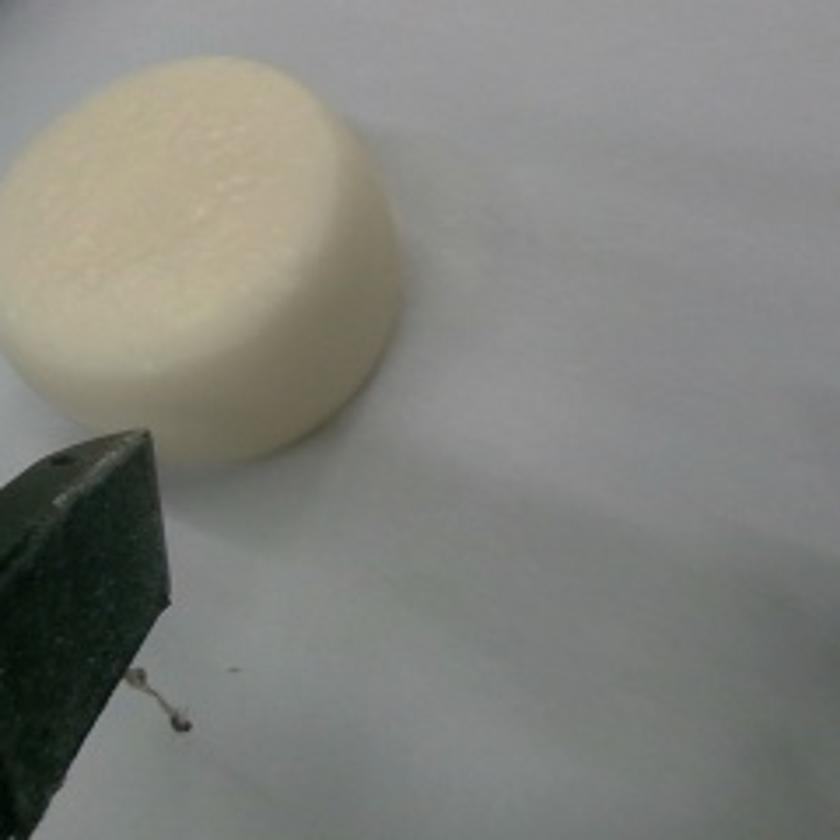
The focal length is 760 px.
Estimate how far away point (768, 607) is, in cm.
10.9
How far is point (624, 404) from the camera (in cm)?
12.5
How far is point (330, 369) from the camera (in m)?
0.121
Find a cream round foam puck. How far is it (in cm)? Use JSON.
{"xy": [190, 257], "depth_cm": 11.0}
